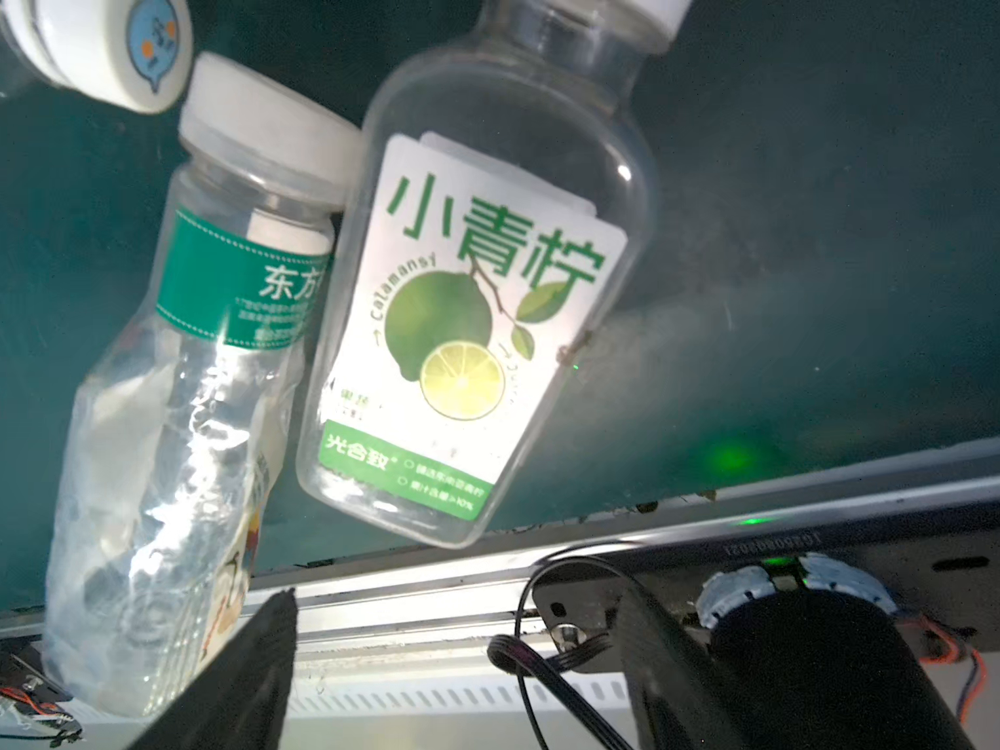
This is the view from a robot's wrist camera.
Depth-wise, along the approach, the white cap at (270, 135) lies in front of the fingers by 0.051 m.
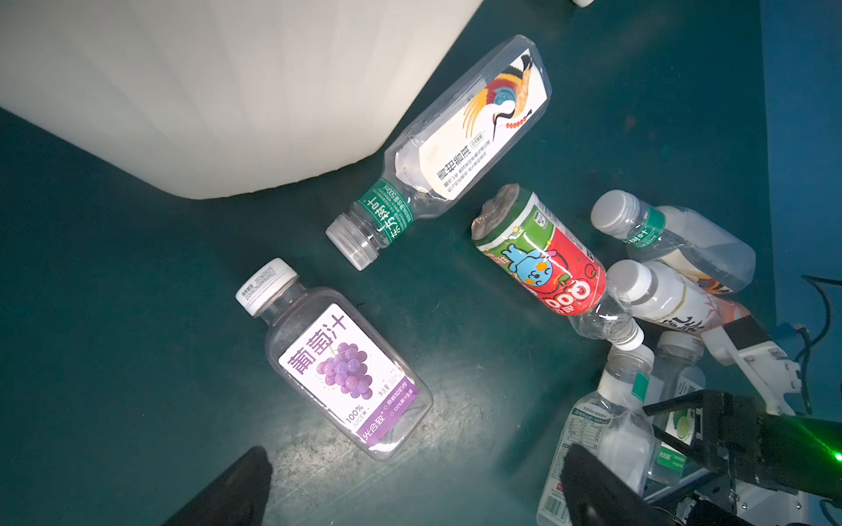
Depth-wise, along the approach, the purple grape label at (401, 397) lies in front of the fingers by 0.097 m.
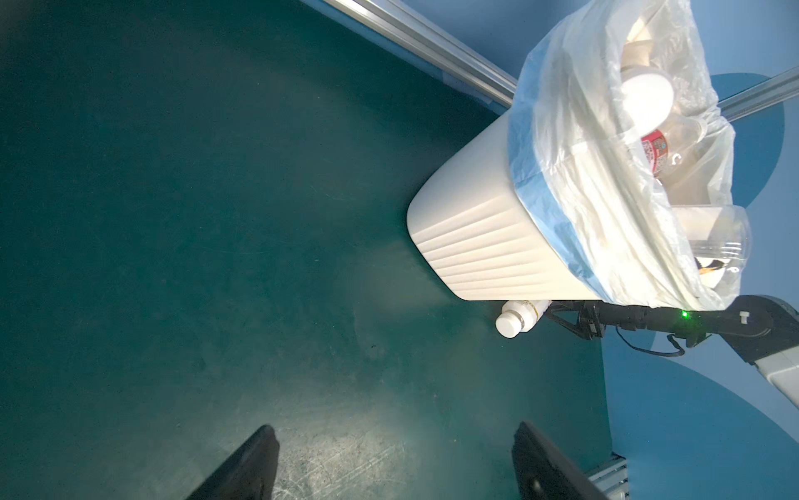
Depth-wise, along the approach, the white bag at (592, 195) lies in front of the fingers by 0.151 m.
